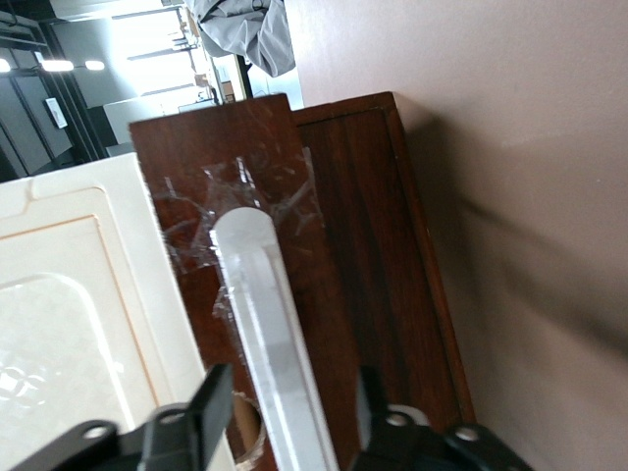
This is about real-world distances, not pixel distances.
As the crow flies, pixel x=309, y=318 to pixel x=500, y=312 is 0.142 m.
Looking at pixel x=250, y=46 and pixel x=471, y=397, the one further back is pixel x=250, y=46.
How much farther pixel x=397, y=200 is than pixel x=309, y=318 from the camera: 0.090 m.
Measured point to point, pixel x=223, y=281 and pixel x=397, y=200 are 0.177 m apart.
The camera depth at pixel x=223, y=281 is 0.218 m.
